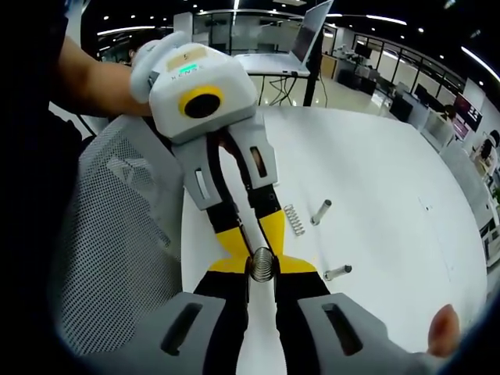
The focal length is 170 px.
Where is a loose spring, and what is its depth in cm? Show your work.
Position in the image: (294, 218)
Edge pixels: (286, 205), (301, 235)
Size in pixels = √((301 - 286)² + (235 - 205)²) = 34 px
True size ≈ 5.5 cm
Distance from the camera = focal length × true size / size in pixels = 170 × 5.5 / 34 = 27.5 cm
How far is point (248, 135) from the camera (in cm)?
12.6
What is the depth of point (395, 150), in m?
0.42
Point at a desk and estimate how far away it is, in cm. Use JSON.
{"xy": [375, 172], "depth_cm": 34.3}
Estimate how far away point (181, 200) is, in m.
0.30
